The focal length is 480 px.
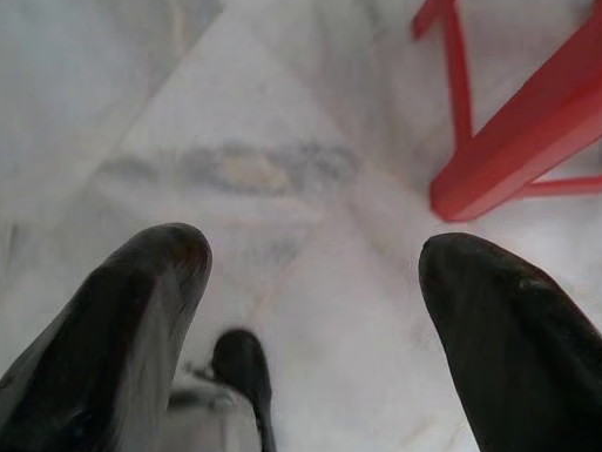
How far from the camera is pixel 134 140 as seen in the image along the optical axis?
67.2 cm

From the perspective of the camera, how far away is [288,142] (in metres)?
0.667

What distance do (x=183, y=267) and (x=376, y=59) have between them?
0.660 meters

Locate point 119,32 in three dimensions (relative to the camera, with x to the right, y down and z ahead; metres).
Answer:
(-0.280, -0.298, 0.707)

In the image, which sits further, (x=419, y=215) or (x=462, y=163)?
(x=419, y=215)

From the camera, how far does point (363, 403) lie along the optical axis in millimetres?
612

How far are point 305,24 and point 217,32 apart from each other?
13.3 cm

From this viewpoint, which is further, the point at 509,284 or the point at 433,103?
the point at 433,103

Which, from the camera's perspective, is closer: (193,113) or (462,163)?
(462,163)

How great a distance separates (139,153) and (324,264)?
1.017 feet

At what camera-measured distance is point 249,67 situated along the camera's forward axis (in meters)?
0.686

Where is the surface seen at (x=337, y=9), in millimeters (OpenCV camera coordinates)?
(55, -327, 699)

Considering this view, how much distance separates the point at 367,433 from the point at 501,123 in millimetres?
413

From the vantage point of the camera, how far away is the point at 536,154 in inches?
16.53

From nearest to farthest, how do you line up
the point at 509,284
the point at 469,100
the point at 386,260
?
1. the point at 509,284
2. the point at 469,100
3. the point at 386,260

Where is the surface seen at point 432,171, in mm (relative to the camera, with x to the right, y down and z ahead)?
(185, -76, 656)

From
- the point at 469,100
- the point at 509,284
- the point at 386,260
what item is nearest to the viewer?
the point at 509,284

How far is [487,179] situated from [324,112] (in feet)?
0.870

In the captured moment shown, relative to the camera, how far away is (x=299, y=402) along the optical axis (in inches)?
24.12

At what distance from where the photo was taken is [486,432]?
0.075 m

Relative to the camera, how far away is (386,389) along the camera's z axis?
614mm

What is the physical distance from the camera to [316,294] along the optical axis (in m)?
0.632

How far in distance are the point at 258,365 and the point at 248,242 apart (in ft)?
0.535
